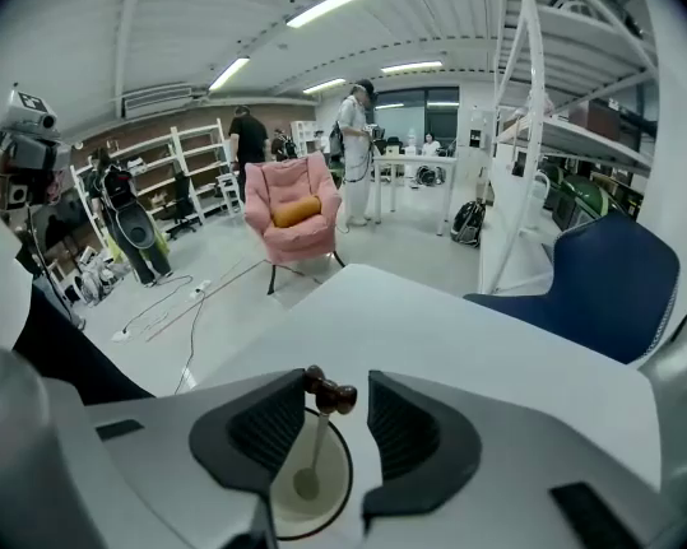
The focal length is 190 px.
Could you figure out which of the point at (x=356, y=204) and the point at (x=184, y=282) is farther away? The point at (x=356, y=204).
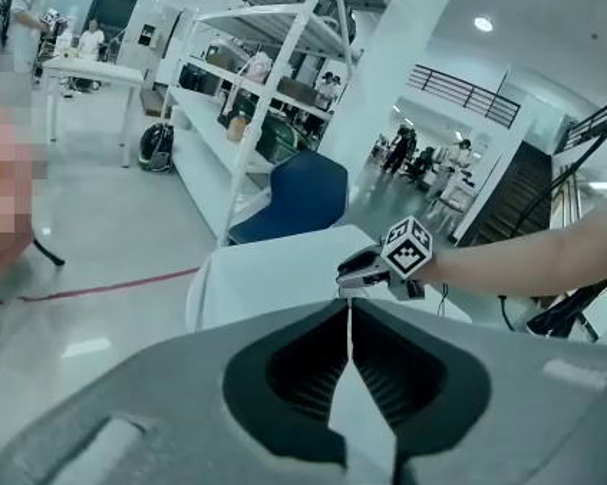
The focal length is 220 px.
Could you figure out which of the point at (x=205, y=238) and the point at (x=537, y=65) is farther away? The point at (x=537, y=65).
